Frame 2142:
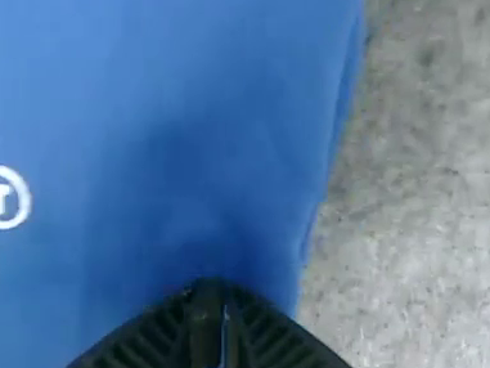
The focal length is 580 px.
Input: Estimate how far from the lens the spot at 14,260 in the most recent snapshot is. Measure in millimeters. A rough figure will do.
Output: around 129 millimeters
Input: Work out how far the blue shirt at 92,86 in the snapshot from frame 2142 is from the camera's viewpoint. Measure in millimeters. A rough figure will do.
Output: around 122 millimeters
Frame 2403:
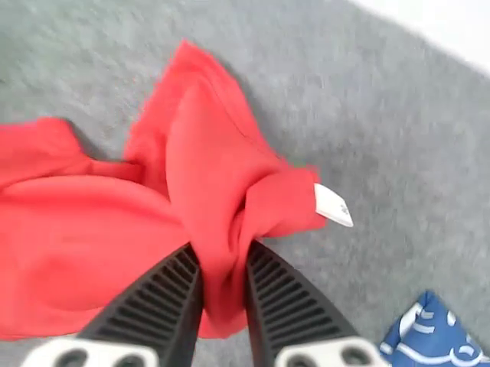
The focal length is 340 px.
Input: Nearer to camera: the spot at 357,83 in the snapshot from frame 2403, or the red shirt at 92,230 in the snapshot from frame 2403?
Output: the red shirt at 92,230 in the snapshot from frame 2403
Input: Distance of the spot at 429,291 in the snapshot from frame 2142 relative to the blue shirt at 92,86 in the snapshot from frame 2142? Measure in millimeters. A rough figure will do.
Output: around 99 millimeters
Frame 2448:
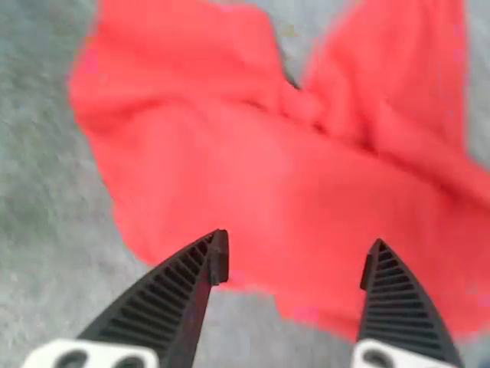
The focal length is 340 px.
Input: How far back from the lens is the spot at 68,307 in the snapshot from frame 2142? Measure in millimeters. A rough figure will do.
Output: around 133 millimeters
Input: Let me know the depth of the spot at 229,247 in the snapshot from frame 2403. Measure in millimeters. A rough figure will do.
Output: around 128 millimeters
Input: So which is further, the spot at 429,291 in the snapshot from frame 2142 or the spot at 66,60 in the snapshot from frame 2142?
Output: the spot at 429,291 in the snapshot from frame 2142
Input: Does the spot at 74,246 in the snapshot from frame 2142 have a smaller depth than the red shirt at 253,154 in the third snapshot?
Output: yes
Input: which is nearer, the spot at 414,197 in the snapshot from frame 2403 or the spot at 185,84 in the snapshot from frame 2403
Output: the spot at 185,84 in the snapshot from frame 2403
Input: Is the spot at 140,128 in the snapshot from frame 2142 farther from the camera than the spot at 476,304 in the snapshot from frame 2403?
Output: no
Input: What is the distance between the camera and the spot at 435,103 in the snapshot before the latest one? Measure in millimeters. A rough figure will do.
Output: around 349 millimeters
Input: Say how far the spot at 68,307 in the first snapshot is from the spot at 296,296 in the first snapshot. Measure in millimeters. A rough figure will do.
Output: around 54 millimeters
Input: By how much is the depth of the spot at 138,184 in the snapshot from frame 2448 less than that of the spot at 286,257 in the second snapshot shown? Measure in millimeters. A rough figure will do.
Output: 64 millimeters
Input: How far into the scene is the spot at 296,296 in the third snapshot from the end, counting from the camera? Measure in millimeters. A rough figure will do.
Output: around 143 millimeters
